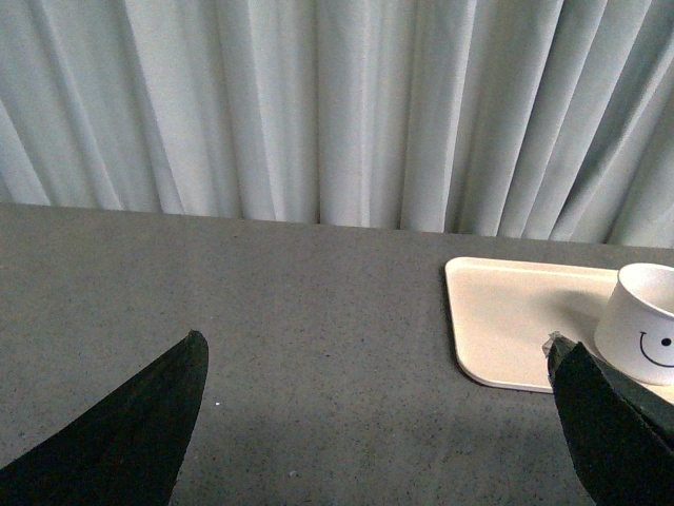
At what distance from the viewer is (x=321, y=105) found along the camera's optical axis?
23.11 inches

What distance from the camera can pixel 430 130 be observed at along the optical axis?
0.572 metres

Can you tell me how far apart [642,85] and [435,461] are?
507 millimetres

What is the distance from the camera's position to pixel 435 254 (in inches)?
24.17

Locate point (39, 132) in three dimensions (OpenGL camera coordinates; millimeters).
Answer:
(-470, 201, -659)

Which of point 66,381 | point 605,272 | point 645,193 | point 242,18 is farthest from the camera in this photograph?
point 645,193

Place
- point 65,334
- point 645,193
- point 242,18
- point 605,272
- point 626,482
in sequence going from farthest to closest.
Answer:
point 645,193
point 605,272
point 242,18
point 65,334
point 626,482

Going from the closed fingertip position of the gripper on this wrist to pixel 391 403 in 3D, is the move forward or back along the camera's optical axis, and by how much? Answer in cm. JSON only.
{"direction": "forward", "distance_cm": 27.4}

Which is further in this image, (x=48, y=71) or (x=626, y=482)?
(x=48, y=71)

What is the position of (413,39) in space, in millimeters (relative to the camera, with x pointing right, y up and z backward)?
(99, 283, -539)

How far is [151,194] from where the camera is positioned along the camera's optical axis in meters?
0.710

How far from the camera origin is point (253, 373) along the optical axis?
0.402 m

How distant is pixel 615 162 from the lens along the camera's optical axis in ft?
1.902

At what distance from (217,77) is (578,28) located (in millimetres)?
458

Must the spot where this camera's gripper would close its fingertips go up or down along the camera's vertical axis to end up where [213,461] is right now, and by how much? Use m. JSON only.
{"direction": "down", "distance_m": 0.136}

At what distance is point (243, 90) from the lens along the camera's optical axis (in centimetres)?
57.0

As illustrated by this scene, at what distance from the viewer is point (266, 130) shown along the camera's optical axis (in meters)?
0.601

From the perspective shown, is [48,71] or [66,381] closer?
[66,381]

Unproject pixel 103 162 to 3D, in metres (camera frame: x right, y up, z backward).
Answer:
(-0.372, 0.154, -0.666)

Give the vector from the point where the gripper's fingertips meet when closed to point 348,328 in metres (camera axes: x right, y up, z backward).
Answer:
(0.004, -0.055, -0.362)

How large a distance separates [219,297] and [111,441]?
0.458 m

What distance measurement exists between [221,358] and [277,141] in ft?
1.127

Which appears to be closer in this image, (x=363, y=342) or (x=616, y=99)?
(x=363, y=342)

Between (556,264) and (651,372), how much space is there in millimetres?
246

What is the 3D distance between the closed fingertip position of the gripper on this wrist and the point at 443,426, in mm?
292

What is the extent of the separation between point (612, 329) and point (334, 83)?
431 millimetres

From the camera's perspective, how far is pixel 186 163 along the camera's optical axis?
0.653m
